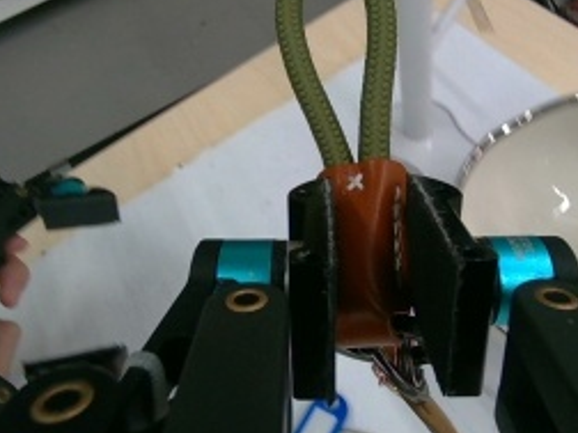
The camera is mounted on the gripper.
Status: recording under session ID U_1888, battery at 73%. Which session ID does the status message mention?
The session ID is U_1888.

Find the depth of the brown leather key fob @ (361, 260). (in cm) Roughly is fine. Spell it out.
Ten centimetres

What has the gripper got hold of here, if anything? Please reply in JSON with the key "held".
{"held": "brown leather key fob with a green cord loop"}

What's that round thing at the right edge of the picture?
a pale bowl

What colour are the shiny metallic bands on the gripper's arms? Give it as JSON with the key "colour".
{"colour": "turquoise blue"}

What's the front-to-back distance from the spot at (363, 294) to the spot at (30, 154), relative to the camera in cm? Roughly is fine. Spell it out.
One hundred twenty-six centimetres

